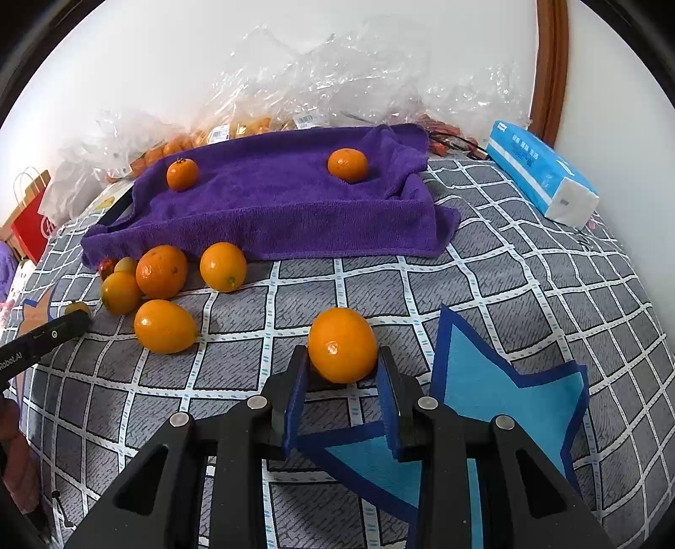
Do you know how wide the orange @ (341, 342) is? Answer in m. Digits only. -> 0.030
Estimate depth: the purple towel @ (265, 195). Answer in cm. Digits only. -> 23.0
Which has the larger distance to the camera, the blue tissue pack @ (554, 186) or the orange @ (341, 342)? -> blue tissue pack
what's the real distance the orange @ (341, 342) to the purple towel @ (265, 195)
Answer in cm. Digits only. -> 18.2
